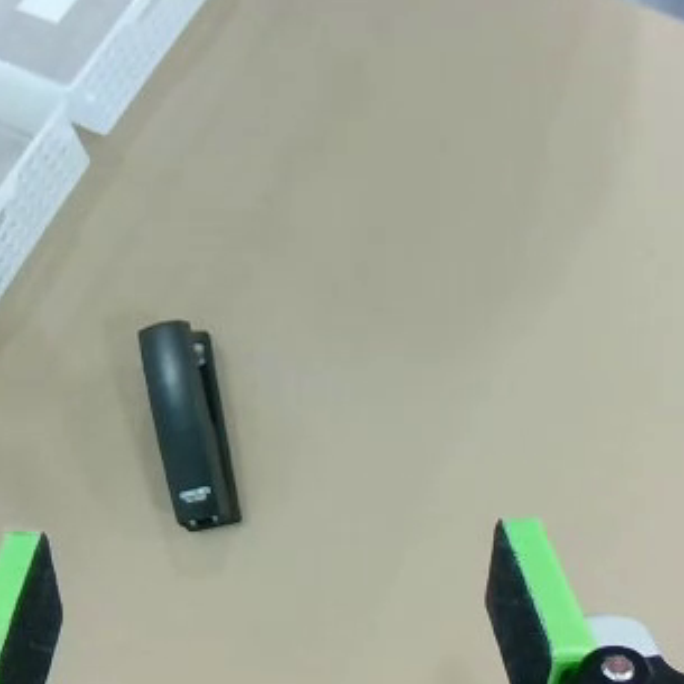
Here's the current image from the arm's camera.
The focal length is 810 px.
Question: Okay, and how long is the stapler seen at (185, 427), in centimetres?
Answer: 11.6 centimetres

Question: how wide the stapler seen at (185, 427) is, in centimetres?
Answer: 3.9 centimetres

